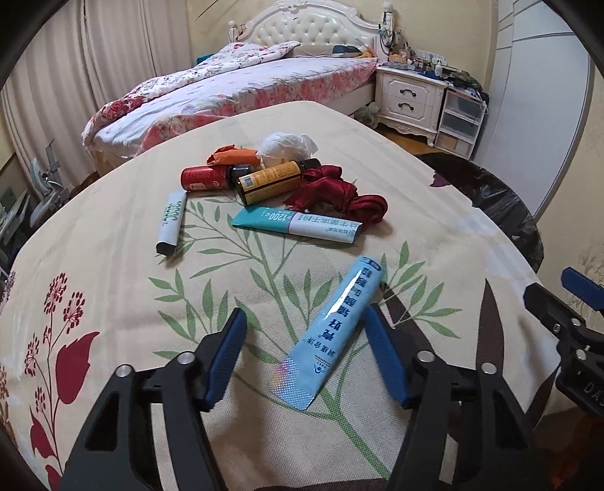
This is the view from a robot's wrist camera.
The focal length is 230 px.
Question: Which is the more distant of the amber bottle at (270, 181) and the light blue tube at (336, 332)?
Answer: The amber bottle is more distant.

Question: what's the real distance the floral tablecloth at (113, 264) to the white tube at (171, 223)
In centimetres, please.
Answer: Approximately 7.6 centimetres.

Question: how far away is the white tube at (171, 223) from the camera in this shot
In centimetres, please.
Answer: Roughly 16.1 centimetres from the viewpoint.

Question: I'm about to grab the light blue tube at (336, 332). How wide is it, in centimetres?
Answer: I'd say 2.0 centimetres.

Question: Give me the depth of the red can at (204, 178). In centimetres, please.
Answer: Its depth is about 18.8 centimetres.

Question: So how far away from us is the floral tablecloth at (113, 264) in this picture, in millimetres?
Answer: Looks like 156 millimetres.

